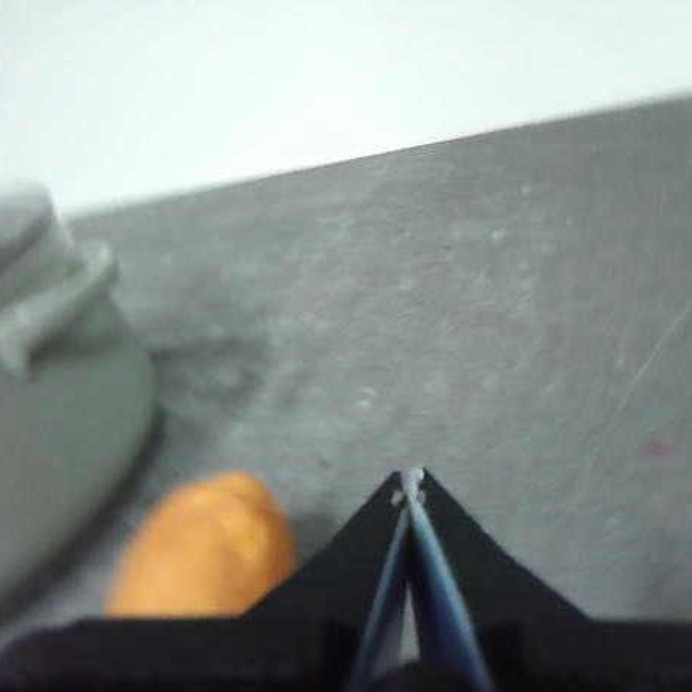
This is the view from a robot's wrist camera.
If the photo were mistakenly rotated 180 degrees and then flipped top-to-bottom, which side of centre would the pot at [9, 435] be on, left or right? Right.
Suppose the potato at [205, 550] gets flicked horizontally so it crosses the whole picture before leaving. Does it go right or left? Right.
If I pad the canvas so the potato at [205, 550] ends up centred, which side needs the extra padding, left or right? Left.
